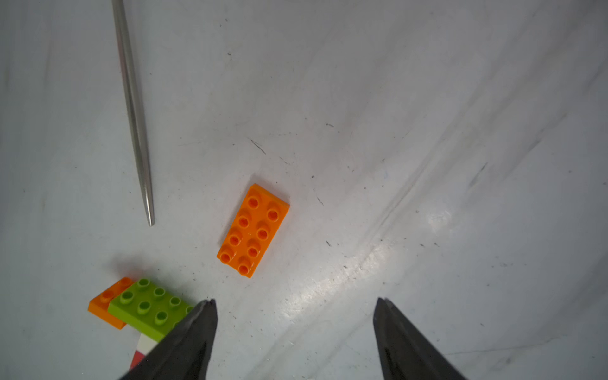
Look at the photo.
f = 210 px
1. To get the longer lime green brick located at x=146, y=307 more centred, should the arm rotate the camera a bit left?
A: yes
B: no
A
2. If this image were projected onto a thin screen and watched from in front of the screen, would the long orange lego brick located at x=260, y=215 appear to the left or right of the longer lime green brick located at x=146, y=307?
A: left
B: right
B
